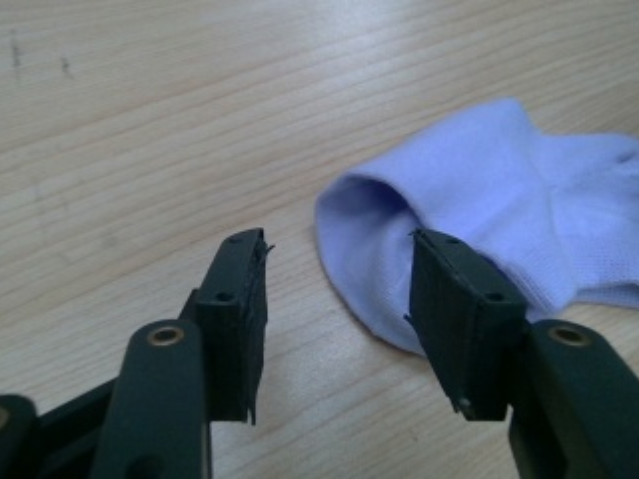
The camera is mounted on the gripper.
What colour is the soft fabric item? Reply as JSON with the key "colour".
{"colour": "lilac"}
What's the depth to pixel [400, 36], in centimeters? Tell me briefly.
Estimated at 21.2 centimetres.
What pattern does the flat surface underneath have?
It has a streaky wood grain pattern.
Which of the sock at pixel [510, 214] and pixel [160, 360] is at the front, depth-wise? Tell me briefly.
It's pixel [160, 360].
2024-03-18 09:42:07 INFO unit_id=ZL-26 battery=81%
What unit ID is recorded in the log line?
The unit ID recorded is ZL-26.
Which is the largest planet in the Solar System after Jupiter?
Saturn
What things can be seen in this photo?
A sock, a tabletop and the two fingers of a gripper are in view.
